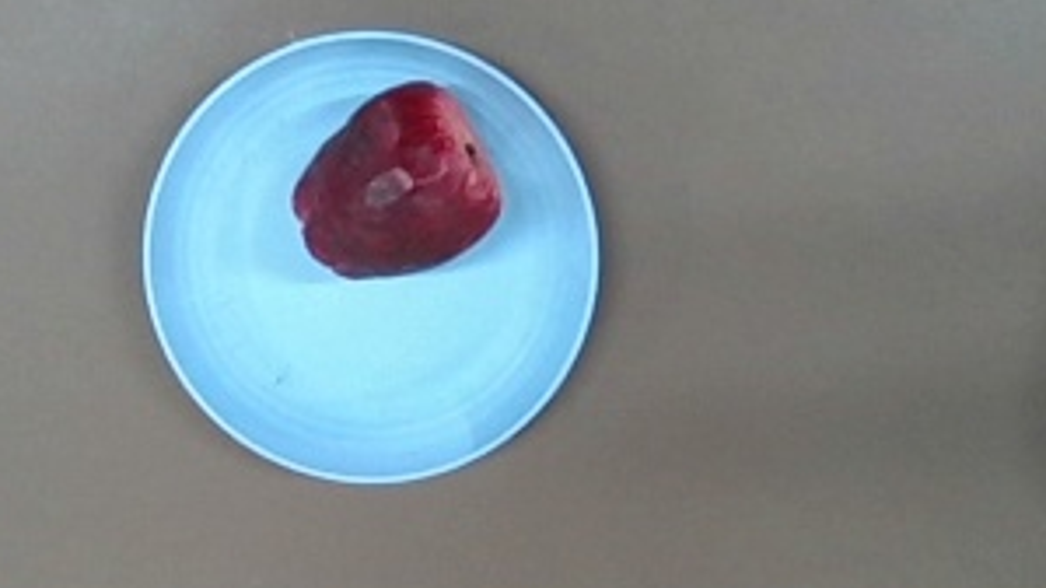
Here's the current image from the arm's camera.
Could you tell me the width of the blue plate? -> Maybe 20.1 centimeters.
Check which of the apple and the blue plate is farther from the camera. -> Probably the blue plate.
